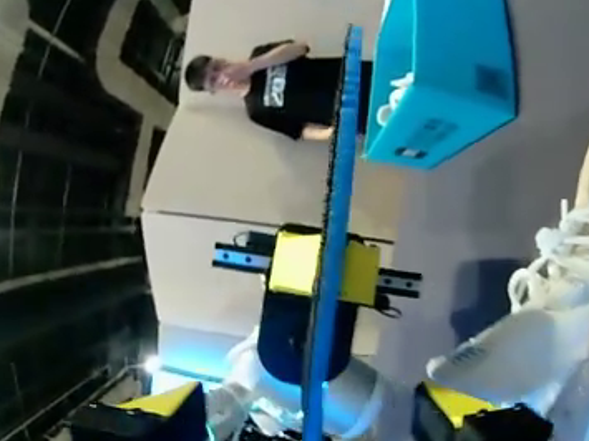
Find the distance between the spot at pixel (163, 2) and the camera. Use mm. Approximately 5306 mm
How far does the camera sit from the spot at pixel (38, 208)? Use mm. Approximately 4047 mm
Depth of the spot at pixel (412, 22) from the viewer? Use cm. Approximately 60.9 cm
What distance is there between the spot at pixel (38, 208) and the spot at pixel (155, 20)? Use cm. Approximately 396.8 cm
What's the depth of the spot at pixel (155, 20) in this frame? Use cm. Approximately 547.2 cm
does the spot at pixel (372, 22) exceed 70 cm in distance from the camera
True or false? True
